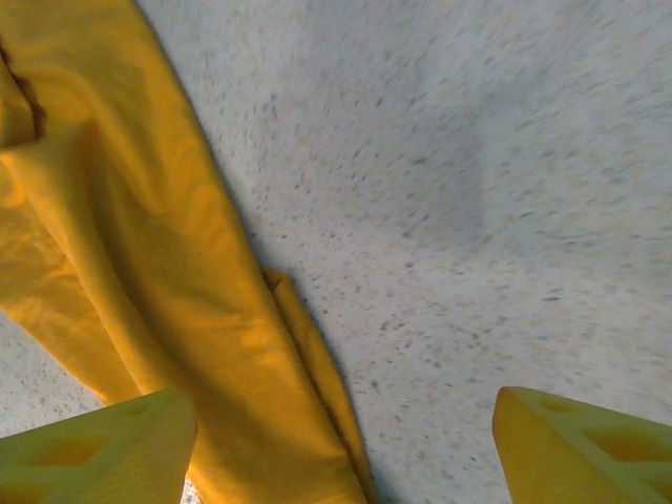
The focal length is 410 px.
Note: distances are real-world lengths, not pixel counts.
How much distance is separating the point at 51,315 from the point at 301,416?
0.635 ft

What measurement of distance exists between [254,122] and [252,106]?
0.039ft

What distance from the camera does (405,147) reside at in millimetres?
241

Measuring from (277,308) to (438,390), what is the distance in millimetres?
96

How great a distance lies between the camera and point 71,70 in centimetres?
29.4

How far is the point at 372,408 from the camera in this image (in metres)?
0.22

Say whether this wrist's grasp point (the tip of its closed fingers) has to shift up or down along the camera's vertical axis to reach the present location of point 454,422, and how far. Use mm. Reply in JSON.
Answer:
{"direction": "down", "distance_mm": 50}

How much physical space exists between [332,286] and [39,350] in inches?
8.50

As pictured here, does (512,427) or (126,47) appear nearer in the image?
(512,427)

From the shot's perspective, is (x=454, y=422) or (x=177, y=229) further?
(x=177, y=229)

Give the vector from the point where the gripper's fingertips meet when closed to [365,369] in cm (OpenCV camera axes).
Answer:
(1.4, 2.7, 13.1)

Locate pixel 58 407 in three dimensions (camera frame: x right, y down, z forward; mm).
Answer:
(-186, 101, 271)

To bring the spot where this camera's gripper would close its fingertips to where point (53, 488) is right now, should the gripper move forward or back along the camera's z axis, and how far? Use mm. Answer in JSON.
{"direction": "back", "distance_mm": 36}

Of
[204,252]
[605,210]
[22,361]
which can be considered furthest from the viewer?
[22,361]

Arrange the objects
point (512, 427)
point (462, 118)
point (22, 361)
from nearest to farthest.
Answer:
point (512, 427)
point (462, 118)
point (22, 361)

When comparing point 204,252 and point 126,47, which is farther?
point 126,47

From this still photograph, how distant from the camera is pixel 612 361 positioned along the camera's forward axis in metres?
0.20

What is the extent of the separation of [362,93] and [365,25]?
48mm

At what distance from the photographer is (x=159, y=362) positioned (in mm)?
214

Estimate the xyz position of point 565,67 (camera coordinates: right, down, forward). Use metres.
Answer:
(0.126, -0.104, 0.225)

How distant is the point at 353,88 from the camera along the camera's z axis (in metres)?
0.26

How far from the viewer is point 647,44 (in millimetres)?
216

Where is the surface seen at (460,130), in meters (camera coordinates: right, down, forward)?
(0.070, -0.072, 0.234)

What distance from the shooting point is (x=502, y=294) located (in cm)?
21.3

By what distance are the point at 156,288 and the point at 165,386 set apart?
0.214 ft

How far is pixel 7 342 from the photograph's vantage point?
29.2 centimetres

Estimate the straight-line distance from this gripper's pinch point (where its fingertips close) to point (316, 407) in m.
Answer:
0.13
